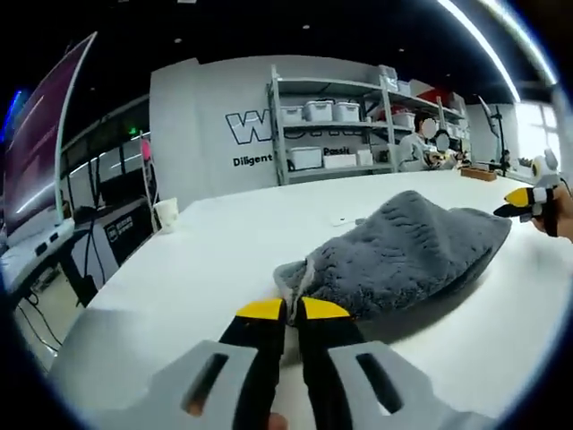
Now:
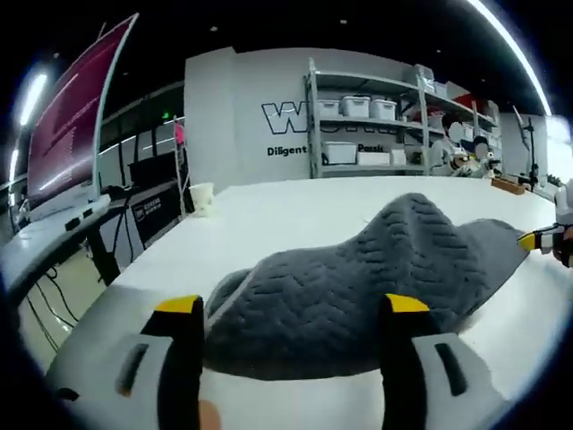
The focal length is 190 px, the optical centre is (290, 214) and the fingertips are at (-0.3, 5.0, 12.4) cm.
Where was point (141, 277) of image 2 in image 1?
[115, 299]
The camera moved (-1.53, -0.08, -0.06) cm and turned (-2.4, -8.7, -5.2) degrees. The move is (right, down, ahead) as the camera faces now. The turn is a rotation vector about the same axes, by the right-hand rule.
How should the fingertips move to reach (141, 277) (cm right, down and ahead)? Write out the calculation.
In image 1: (115, 299)
Lens distortion: too large to triangulate
Estimated depth ~ 21.9 cm
Right of the camera ~ -23.7 cm
Down from the camera ~ 9.9 cm
From the fingertips = (right, down, depth) - fingertips = (-23.7, 9.9, 21.9) - (-0.3, 5.0, 12.4) = (-23.4, 4.9, 9.5) cm
Between the fingers? no
